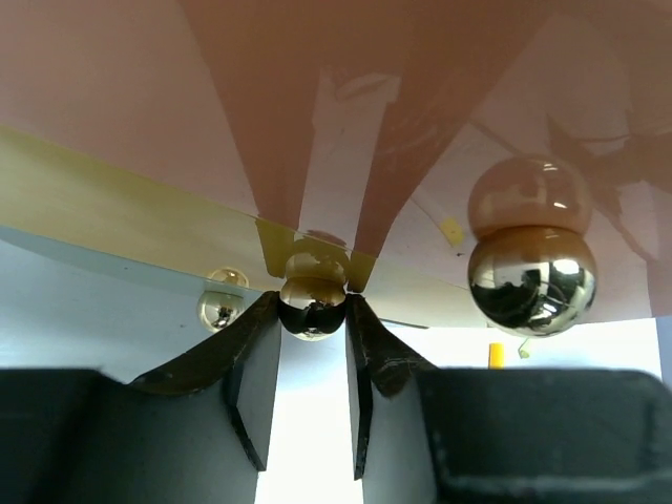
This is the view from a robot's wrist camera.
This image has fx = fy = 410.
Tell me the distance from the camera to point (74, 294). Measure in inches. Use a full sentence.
The estimated depth of point (74, 294) from the camera is 8.5 inches.
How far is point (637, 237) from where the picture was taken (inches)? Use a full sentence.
From where the picture was taken, point (637, 237) is about 3.2 inches away.
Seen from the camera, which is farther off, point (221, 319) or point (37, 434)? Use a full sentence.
Seen from the camera, of point (221, 319) and point (37, 434) the further one is point (221, 319).
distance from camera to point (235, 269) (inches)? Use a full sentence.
The picture puts point (235, 269) at a depth of 6.1 inches.
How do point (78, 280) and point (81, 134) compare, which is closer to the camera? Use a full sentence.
In this photo, of point (78, 280) and point (81, 134), the one closer to the camera is point (81, 134).
